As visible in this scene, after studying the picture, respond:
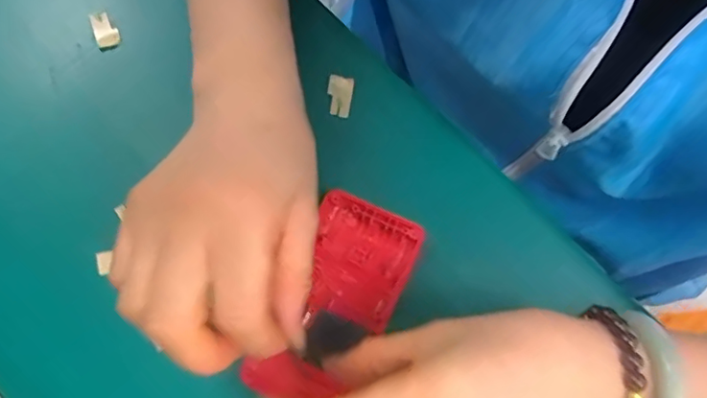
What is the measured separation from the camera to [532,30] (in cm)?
25.8

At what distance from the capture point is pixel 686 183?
27.8 centimetres

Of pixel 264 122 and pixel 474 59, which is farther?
pixel 474 59

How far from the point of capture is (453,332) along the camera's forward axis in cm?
21.4

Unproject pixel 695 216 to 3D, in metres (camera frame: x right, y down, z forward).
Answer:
(0.165, 0.009, 0.281)

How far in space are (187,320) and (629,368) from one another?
160 millimetres

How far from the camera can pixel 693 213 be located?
0.282 metres

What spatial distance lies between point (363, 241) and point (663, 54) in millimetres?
176

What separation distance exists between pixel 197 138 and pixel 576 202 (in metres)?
0.233

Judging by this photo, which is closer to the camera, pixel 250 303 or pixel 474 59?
pixel 250 303

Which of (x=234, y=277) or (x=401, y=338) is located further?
(x=401, y=338)

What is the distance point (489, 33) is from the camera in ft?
0.926

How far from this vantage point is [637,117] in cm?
25.1

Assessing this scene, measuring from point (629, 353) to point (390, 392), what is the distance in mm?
94

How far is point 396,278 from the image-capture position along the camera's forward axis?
1.054ft

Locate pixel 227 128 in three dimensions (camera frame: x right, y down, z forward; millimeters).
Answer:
(-53, -29, 235)

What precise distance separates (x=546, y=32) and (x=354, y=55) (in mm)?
167

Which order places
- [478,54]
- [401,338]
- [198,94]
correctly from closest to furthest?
[401,338]
[198,94]
[478,54]

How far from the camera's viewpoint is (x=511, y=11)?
26.7 cm

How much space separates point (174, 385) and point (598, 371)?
327 mm

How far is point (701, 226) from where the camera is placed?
28.1cm

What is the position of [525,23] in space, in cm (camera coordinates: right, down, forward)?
(7.8, -8.0, 26.2)

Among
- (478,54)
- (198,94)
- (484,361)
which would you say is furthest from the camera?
(478,54)
